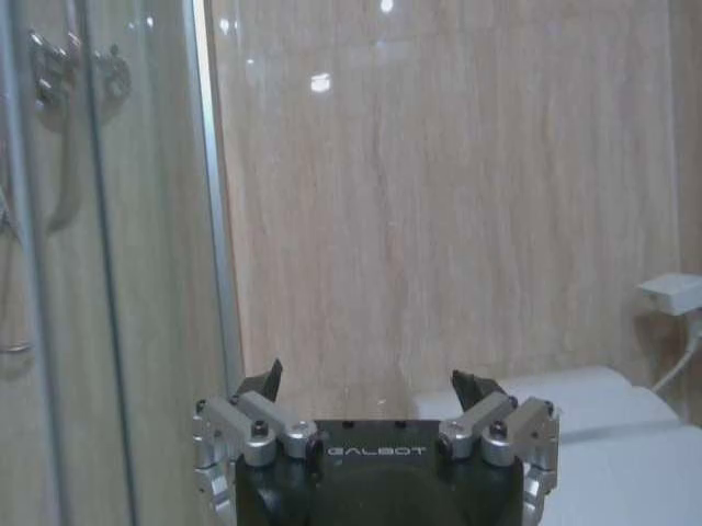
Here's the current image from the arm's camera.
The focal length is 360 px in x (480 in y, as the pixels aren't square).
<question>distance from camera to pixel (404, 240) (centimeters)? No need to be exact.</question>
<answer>82 centimeters</answer>
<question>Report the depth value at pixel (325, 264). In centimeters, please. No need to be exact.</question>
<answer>82 centimeters</answer>
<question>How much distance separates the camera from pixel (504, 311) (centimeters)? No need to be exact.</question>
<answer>83 centimeters</answer>
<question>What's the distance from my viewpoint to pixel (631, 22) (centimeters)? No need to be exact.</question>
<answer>82 centimeters</answer>
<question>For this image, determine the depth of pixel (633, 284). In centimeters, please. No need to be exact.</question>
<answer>84 centimeters</answer>
